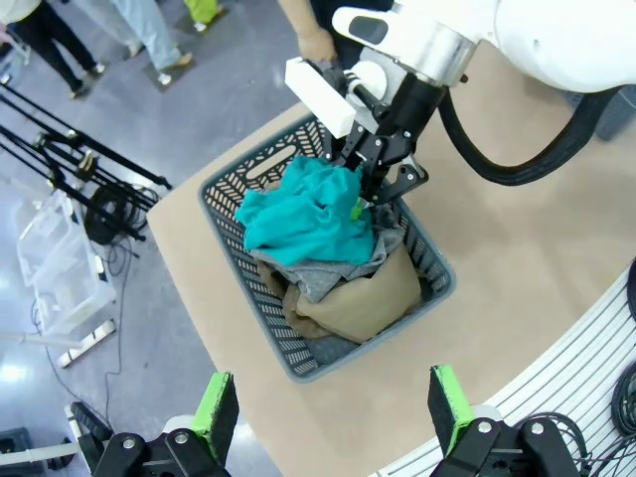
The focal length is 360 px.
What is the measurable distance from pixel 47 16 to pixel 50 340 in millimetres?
2043

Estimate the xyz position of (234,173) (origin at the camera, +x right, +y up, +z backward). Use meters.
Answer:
(-0.118, 0.096, -0.496)

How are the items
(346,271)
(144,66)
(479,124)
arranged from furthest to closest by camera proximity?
(144,66) → (479,124) → (346,271)

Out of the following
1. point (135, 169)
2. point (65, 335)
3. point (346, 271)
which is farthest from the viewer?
point (65, 335)

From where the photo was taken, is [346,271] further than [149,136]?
No

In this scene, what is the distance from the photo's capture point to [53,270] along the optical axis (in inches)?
65.72

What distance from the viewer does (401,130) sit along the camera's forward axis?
31.5 centimetres

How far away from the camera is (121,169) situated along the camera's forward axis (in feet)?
5.967

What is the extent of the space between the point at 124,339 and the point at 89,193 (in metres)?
0.924

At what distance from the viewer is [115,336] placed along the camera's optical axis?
155.5 centimetres

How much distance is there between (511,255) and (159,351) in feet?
4.910

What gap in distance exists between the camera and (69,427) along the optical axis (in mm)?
1485

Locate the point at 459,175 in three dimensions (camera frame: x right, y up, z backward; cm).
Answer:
(22.7, 10.6, -54.1)

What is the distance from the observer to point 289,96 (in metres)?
1.684

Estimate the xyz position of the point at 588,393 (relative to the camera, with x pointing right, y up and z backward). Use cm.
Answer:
(43.8, -24.5, -42.6)

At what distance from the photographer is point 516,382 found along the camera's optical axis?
0.452m

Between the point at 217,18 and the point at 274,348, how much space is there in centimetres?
233.2

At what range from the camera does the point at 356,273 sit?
412mm

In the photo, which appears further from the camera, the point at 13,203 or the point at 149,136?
the point at 13,203

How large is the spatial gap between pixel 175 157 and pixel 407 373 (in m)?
1.649

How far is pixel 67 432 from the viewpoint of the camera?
1.479 metres

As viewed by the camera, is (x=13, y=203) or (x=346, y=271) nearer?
(x=346, y=271)

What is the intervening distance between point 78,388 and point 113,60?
2.247m
